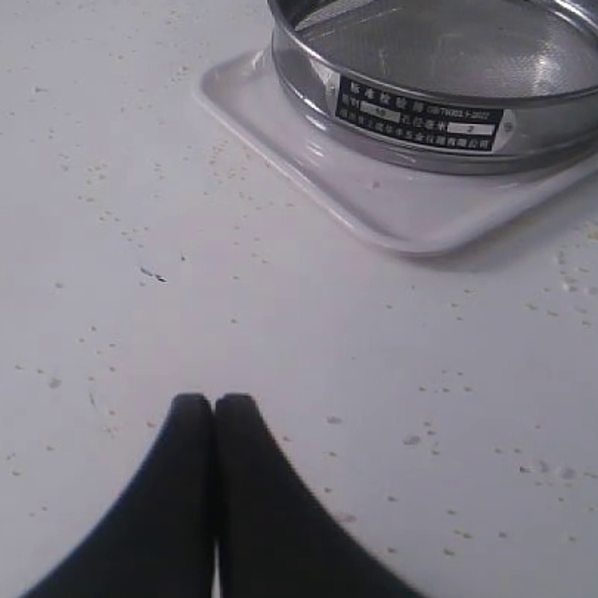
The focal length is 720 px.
Prompt: Measured from the gripper's fingertips, which is farther: the sieve or the small dark label? Answer in JSON.
Response: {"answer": "sieve"}

Prompt: Assume the white tray at <405, 211> stays where it is. Does the gripper need to move right to align with it? Answer in JSON.
Response: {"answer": true}

Prompt: The small dark label remains still. In the picture, must the white tray at <405, 211> travel down or up to get to it? Answer in JSON.
Response: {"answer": "up"}

